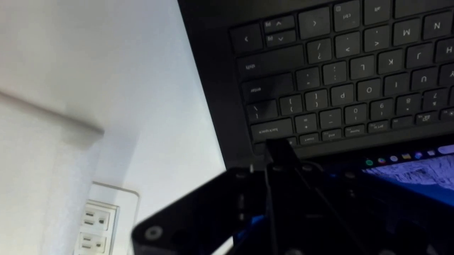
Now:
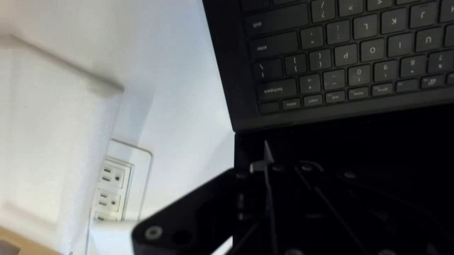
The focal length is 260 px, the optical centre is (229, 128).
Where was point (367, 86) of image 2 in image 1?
[363, 123]
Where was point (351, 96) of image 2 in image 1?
[347, 133]
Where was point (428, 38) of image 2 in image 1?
[423, 77]
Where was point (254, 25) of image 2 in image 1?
[247, 67]
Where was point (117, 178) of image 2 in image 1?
[101, 221]
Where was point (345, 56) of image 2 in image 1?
[342, 96]
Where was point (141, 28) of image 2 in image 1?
[121, 69]
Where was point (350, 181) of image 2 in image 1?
on the gripper
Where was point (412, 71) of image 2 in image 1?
[407, 109]
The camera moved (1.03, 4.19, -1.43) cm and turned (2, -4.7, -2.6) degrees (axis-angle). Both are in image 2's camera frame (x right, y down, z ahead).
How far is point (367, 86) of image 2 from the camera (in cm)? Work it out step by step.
In image 1: (363, 123)
Lens distortion: small
Corrected for the turn = (363, 123) rotated by (-2, 4.7, 2.6) degrees = (391, 139)
Shift in y = 139 - 86 = 53 px
Pixels from centre = 139 - 128 = 11 px
Depth = (focal length × move down - pixels from centre × move ahead) / shift = (260 × 4.19 - 11 × (-1.43)) / 53 = (1089.4 - (-15.73)) / 53 = 1105.13 / 53 = 20.9 cm
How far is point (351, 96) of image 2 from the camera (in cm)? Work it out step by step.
In image 1: (347, 133)
Lens distortion: small
Corrected for the turn = (347, 133) rotated by (-2, 4.7, 2.6) degrees = (373, 149)
Shift in y = 149 - 96 = 53 px
Pixels from centre = 149 - 128 = 21 px
Depth = (focal length × move down - pixels from centre × move ahead) / shift = (260 × 4.19 - 21 × (-1.43)) / 53 = (1089.4 - (-30.03)) / 53 = 1119.43 / 53 = 21.1 cm
